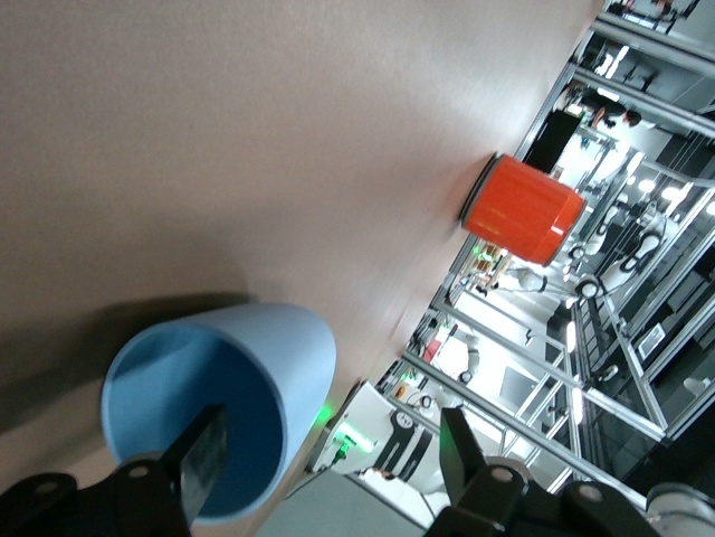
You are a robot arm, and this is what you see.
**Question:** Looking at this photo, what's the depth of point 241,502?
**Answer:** 169 mm.

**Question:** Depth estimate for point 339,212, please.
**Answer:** 287 mm.

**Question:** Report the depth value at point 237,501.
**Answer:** 170 mm.

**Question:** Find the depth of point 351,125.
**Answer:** 235 mm.

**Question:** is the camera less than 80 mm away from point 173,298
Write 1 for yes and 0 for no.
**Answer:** 0

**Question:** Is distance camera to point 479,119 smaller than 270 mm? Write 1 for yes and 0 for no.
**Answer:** 0

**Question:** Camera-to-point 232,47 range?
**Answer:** 133 mm.

